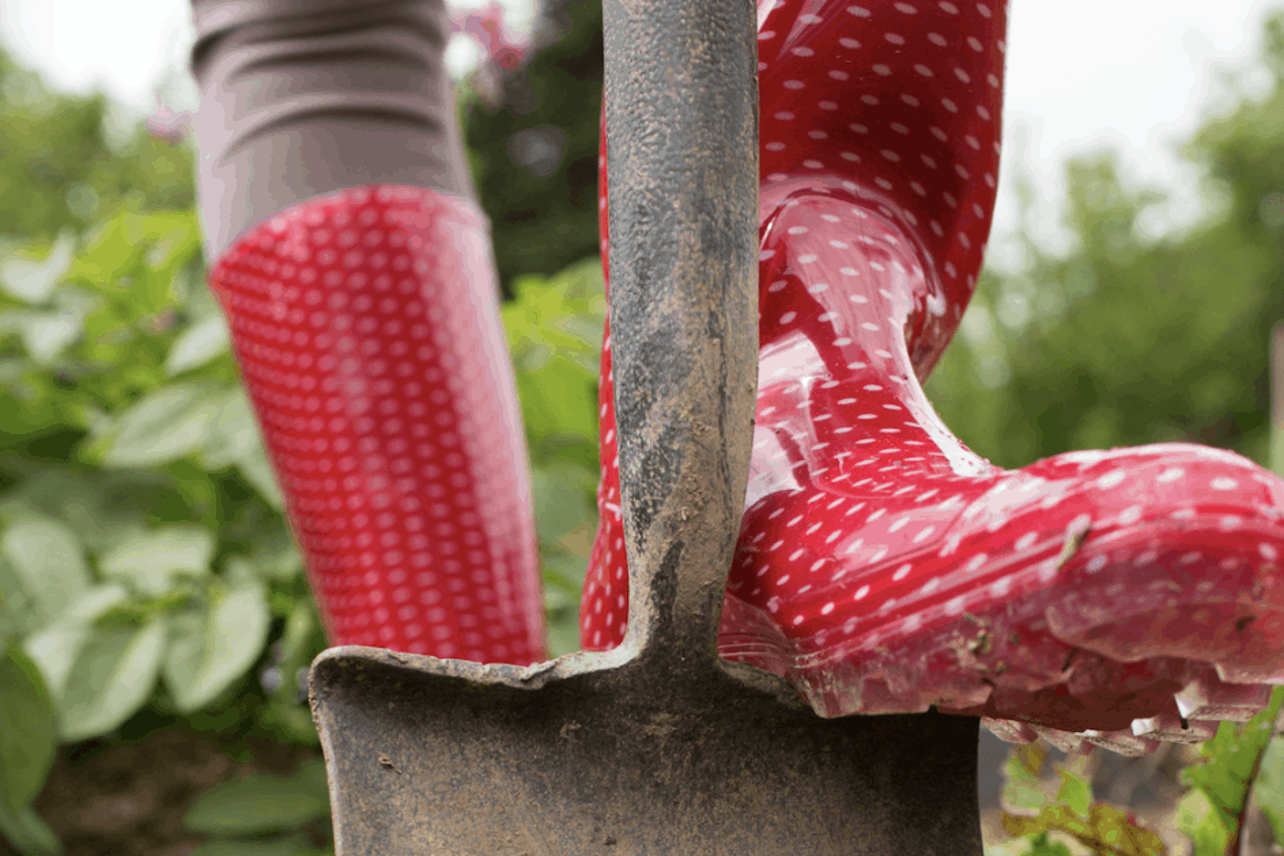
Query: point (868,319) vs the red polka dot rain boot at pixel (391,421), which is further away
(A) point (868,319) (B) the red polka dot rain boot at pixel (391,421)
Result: B
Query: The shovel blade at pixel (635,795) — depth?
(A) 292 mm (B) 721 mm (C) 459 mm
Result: C
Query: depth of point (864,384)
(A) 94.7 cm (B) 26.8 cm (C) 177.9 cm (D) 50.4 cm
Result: D
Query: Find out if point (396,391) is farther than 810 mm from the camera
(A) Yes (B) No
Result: B
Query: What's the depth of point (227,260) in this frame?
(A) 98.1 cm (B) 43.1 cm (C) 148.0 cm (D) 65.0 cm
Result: D
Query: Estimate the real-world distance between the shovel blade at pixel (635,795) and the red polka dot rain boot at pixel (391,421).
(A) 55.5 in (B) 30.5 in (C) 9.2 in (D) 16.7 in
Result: C
